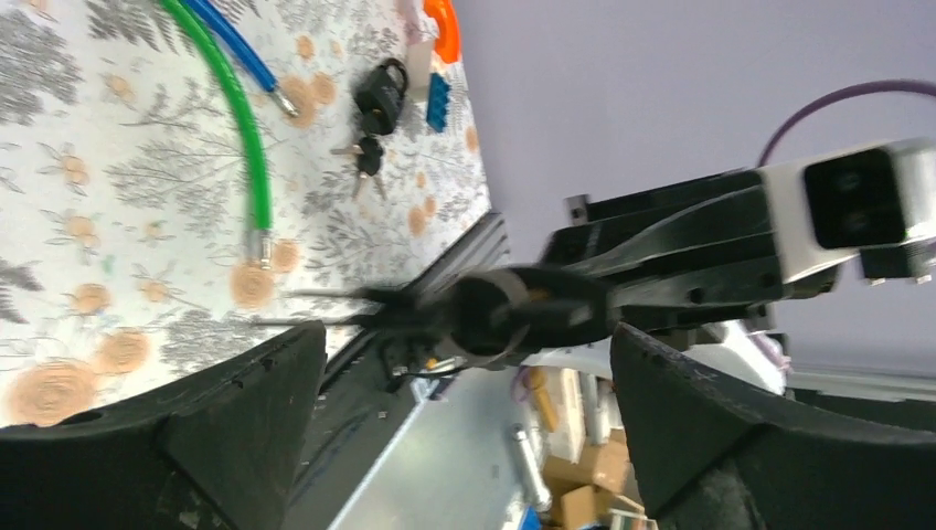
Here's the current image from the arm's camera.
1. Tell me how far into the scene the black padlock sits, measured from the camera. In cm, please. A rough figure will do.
I'd say 51 cm.
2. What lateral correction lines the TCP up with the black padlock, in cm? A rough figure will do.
For the black padlock: 9 cm left.
